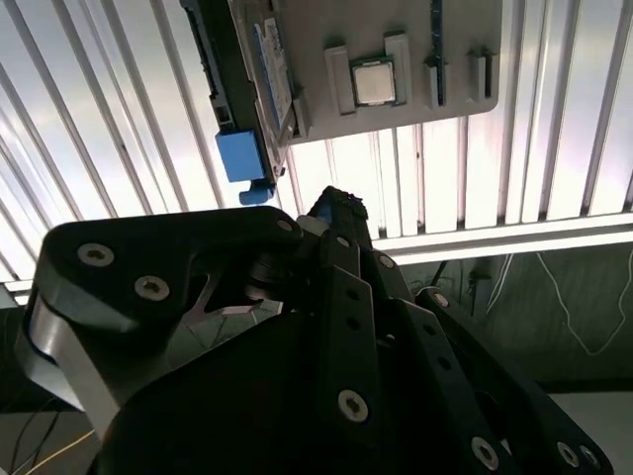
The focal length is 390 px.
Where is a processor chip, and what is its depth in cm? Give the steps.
Pixel: (374, 83)
Edges: (371, 62), (377, 104)
Size in the image = sqrt((377 - 371)**2 + (104 - 62)**2) = 42 px
True size ~ 3.3 cm
Distance = focal length * true size / size in the image = 390 * 3.3 / 42 = 30.6 cm
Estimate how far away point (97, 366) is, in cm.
6.5
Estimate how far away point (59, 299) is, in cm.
6.8
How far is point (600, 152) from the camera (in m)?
0.357
